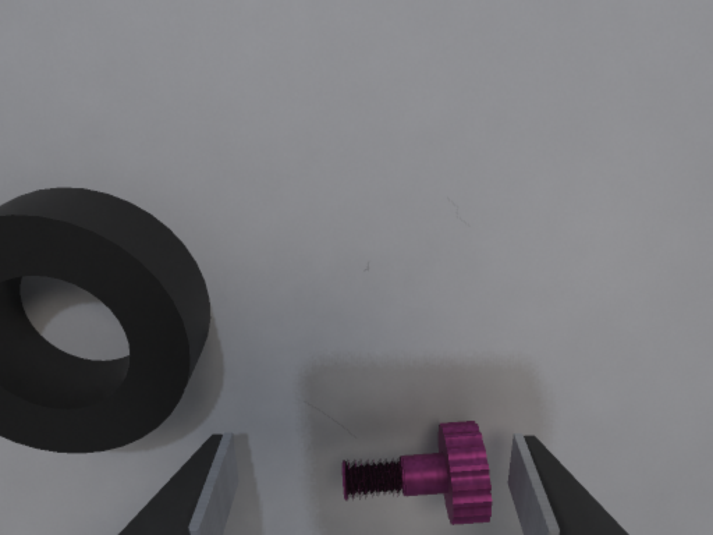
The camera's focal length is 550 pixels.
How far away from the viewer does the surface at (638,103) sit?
11.4 cm

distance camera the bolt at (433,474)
13.3 cm

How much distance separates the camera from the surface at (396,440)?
14.9 cm

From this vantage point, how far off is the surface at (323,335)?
13.5 cm

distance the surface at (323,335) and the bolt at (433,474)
4.3 cm

